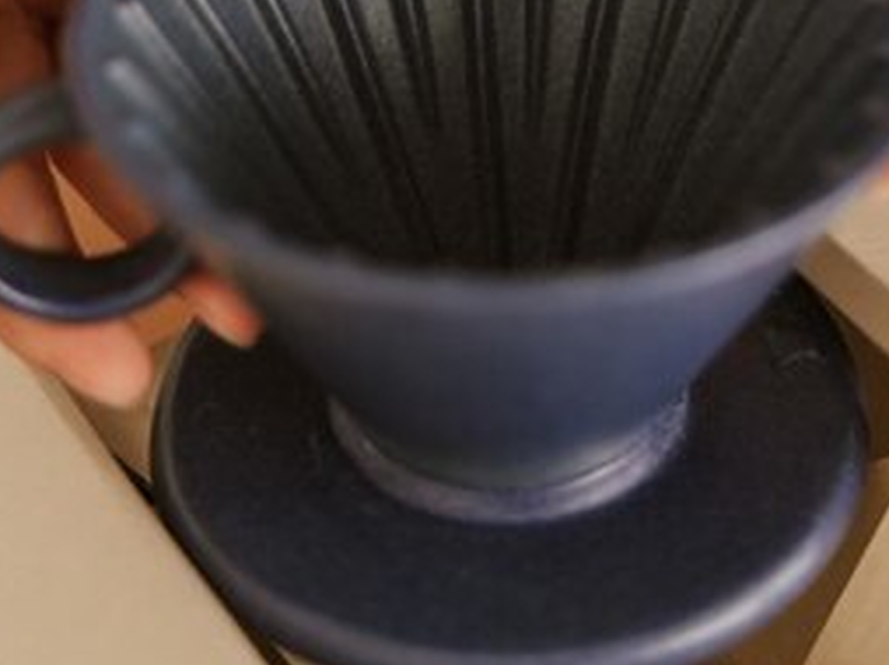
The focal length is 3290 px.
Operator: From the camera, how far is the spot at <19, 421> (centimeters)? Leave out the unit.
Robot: 48.2
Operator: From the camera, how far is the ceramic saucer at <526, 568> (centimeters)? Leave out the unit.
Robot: 45.0
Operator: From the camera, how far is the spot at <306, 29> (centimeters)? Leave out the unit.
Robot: 48.5
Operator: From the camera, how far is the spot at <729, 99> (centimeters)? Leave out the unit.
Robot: 48.0
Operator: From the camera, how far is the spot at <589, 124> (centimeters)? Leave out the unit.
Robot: 49.8
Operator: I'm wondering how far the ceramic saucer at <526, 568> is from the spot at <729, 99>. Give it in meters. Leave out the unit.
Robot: 0.074
